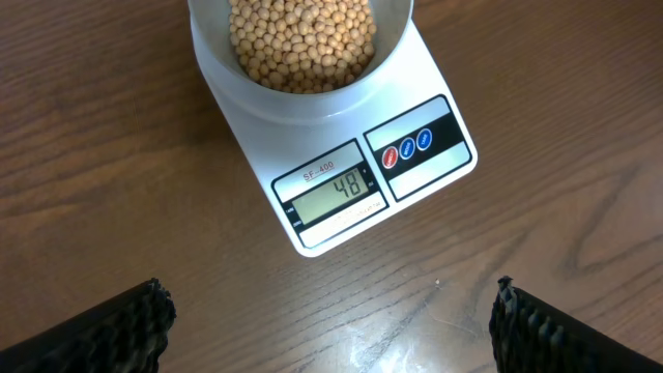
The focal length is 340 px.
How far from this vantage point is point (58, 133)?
24.0cm

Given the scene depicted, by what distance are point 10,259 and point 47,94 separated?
0.12 m

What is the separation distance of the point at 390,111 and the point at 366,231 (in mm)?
90

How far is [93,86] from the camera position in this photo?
0.24 meters

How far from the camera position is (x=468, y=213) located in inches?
10.38

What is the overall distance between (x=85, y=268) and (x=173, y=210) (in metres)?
0.07

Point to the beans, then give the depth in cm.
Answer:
(300, 41), 20.3 cm

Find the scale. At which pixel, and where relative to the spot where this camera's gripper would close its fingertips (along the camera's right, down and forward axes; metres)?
[342,187], offset (0.007, -0.034, 0.143)

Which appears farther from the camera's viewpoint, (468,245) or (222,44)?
(468,245)

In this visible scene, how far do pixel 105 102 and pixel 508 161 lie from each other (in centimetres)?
31.1

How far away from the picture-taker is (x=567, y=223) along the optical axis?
270mm

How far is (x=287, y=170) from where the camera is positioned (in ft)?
0.76

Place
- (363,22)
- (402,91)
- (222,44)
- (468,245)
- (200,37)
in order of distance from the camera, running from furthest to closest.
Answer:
(468,245)
(402,91)
(363,22)
(222,44)
(200,37)

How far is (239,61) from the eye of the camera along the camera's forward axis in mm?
208

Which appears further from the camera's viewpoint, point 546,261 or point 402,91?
point 546,261

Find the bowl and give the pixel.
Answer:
(300, 93)

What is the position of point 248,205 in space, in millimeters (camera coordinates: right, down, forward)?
(-64, 14, 249)

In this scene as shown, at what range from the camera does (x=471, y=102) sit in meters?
0.27

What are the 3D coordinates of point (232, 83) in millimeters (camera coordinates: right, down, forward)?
(-57, -58, 188)

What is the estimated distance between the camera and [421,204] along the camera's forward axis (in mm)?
261
